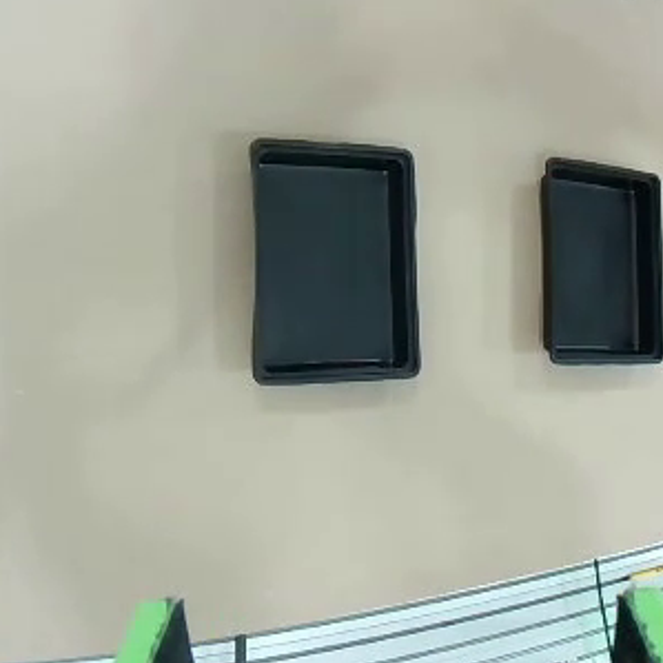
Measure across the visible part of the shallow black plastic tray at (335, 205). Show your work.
Physical span: about 12.9 cm
Edge pixels: (257, 261), (414, 260)
Apparent span = sqrt((414 - 257)^2 + (261 - 260)^2) = 157 px
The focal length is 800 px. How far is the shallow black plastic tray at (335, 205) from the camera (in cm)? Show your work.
Distance from the camera = focal length * physical span / apparent span = 800 * 12.9 / 157 = 65.7 cm
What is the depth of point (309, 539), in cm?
64.9
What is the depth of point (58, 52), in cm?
55.6
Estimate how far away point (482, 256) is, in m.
0.710
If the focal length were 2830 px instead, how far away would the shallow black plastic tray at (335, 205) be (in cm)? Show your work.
Distance from the camera = focal length * physical span / apparent span = 2830 * 12.9 / 157 = 232.5 cm
